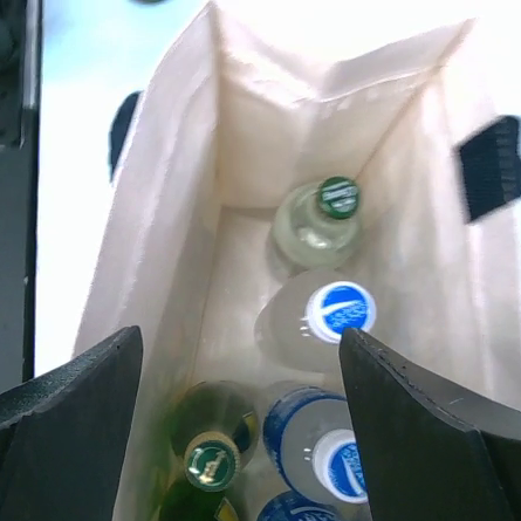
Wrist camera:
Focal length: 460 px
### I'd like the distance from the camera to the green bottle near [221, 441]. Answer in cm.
I'd say 23.4 cm.

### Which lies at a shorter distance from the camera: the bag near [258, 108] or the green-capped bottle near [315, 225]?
The closer one is the bag.

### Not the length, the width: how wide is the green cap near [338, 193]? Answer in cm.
I'd put it at 2.5 cm.

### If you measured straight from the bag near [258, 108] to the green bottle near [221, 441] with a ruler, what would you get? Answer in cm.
I'd say 17.9 cm.

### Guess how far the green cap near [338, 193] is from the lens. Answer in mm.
Its depth is about 275 mm.

